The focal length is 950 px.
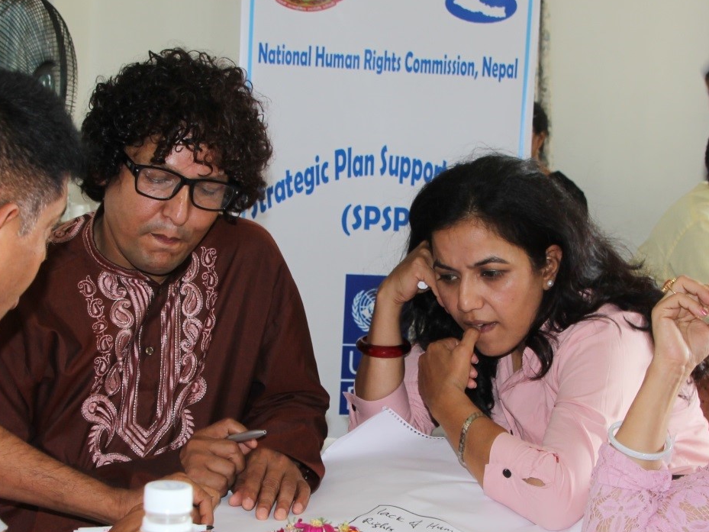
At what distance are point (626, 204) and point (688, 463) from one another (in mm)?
3756

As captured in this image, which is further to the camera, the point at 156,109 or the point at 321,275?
the point at 321,275

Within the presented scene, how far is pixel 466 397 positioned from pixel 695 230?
205 centimetres

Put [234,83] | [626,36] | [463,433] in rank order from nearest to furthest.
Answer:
[463,433], [234,83], [626,36]

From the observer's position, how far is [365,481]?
1.86m

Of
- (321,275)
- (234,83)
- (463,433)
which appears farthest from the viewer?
(321,275)

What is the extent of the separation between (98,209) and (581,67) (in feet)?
12.7

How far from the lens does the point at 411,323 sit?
2560mm

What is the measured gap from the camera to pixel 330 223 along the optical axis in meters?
3.94

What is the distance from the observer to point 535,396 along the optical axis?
2.20 meters

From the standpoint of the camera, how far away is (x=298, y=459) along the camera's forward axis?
1932 mm

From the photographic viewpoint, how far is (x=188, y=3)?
4.99 metres

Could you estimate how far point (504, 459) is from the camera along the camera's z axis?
5.96 ft

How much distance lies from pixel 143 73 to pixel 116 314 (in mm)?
600

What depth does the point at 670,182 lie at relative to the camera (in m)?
5.67

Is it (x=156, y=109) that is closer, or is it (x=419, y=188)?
(x=156, y=109)

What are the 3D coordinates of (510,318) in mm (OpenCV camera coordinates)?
(364, 122, 2194)

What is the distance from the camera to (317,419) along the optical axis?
2.23 meters

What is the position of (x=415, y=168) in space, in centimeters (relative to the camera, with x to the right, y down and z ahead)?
(26, -41, 396)

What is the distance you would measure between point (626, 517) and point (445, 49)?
2.65m

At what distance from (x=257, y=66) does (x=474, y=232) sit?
1.90 metres

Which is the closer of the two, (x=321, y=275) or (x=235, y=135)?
(x=235, y=135)

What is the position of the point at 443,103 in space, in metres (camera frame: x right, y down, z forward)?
(0.37, -0.68, 3.93)
